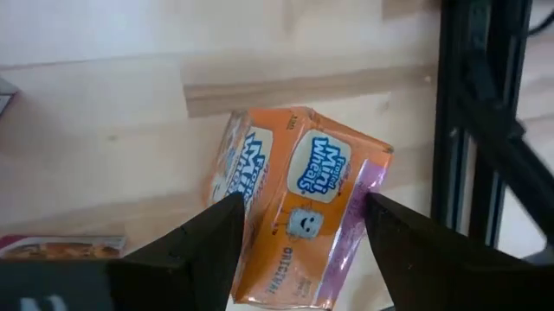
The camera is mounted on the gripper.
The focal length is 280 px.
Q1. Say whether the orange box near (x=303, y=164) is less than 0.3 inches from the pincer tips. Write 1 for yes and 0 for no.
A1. 0

